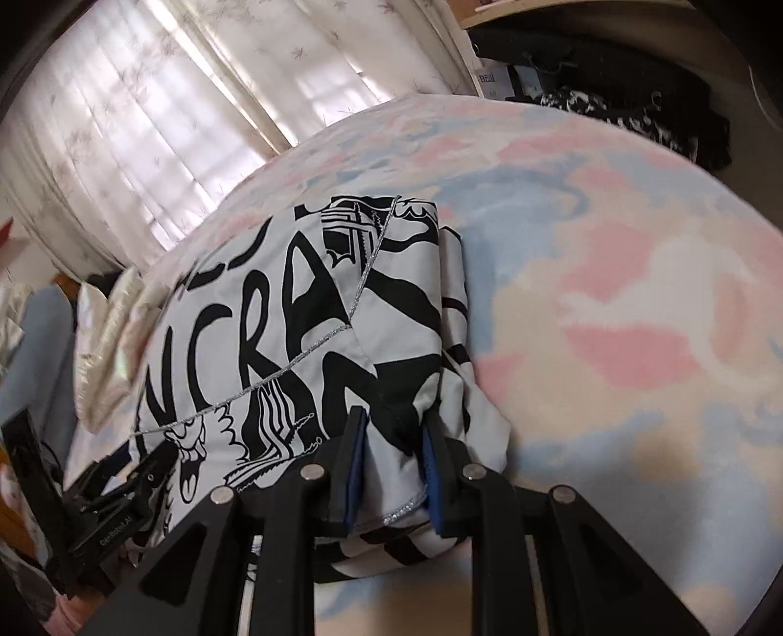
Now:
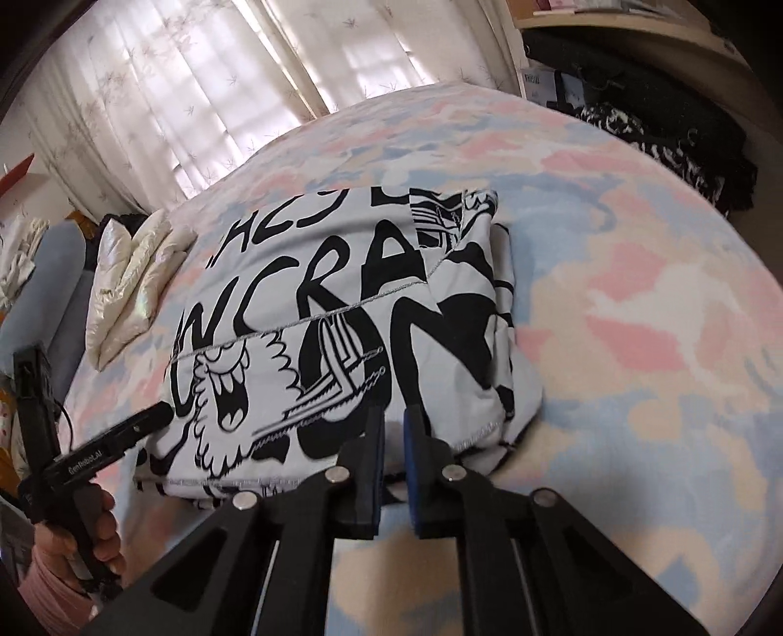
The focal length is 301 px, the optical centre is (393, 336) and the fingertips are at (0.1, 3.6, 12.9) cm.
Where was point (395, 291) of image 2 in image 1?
[320, 344]
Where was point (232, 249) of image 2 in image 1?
[174, 300]
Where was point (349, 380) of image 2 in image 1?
[289, 450]
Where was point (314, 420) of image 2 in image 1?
[251, 484]
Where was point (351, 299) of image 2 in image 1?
[283, 361]
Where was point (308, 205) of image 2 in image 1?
[239, 243]
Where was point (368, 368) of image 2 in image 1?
[304, 438]
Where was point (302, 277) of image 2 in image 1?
[238, 335]
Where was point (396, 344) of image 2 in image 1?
[328, 411]
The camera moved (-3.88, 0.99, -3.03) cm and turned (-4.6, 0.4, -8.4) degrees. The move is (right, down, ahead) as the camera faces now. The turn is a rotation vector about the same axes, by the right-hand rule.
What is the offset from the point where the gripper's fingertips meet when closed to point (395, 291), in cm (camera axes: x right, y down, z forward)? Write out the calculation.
Match in image 1: (320, 344)
Lens distortion: small
Corrected for the turn = (320, 344) rotated by (4.6, -0.4, 8.4) degrees = (319, 309)
Shift in x = 319 − 395 = -76 px
Pixels from centre = 319 − 393 = -74 px
Depth = (focal length × move right − pixels from centre × move ahead) ÷ shift = (301 × (-3.88) − (-74) × (-3.03)) ÷ (-76) = (-1167.88 − 224.22) ÷ (-76) = -1392.1 ÷ (-76) = 18.3 cm
Right of the camera = (x − centre x) × depth ÷ focal length = (395 − 393) × 18.3 ÷ 301 = 0.1 cm
Down from the camera = (y − centre y) × depth ÷ focal length = (291 − 336) × 18.3 ÷ 301 = -2.7 cm
From the fingertips = (right, down, depth) − fingertips = (0.1, -2.7, 18.3) − (0.1, 3.6, 12.9) = (0.0, -6.3, 5.4) cm
If I closed now, would that point be between the fingertips? no
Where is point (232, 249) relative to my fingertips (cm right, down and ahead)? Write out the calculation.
Match in image 1: (174, 300)
Lens distortion: too large to triangulate
Estimated depth ≈ 26.8 cm
Right of the camera ≈ -16.5 cm
Down from the camera ≈ -8.9 cm
From the fingertips = (right, down, depth) − fingertips = (-16.5, -8.9, 26.8) − (0.1, 3.6, 12.9) = (-16.6, -12.5, 13.9) cm
If I closed now, would that point be between the fingertips? no
